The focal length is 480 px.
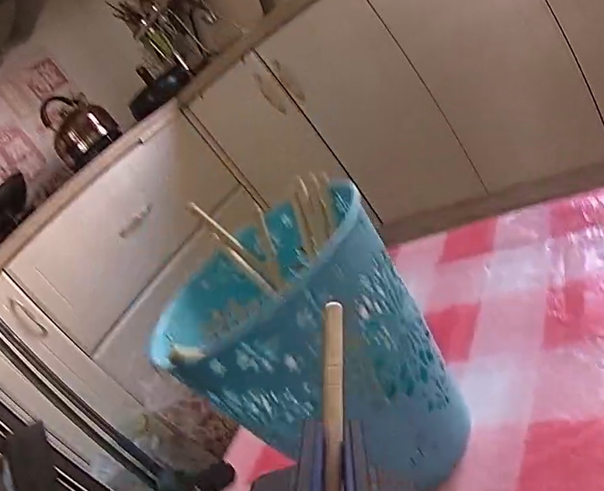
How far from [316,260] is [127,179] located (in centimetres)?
128.5

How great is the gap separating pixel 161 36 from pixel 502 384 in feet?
6.484

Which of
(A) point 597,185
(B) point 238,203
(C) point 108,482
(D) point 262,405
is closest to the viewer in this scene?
(D) point 262,405

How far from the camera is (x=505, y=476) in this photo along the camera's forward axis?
219 mm

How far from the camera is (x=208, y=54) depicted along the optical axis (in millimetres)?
1828

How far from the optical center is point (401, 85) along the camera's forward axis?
1.141 m

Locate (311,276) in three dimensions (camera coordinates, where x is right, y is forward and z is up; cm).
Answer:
(0.4, 18.6, -1.2)

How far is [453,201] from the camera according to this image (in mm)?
1300

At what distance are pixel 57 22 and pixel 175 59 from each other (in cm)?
63.1

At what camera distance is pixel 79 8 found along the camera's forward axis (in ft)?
6.120

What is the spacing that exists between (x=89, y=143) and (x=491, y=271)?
4.924 ft

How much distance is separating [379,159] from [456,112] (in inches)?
11.09

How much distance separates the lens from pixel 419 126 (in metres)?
1.193

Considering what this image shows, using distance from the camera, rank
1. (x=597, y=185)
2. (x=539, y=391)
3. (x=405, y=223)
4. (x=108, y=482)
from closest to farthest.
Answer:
(x=539, y=391)
(x=108, y=482)
(x=597, y=185)
(x=405, y=223)

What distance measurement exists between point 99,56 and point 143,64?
0.213m

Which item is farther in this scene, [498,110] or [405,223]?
[405,223]

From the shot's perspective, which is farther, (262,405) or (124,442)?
(124,442)

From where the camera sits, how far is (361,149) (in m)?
1.336

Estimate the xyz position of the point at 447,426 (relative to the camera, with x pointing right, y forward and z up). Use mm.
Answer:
(81, 242, -99)

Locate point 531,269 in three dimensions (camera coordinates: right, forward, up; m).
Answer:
(0.176, 0.339, -0.015)

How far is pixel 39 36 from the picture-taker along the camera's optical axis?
68.31 inches

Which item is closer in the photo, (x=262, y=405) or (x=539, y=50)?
(x=262, y=405)

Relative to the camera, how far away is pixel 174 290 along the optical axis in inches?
54.03
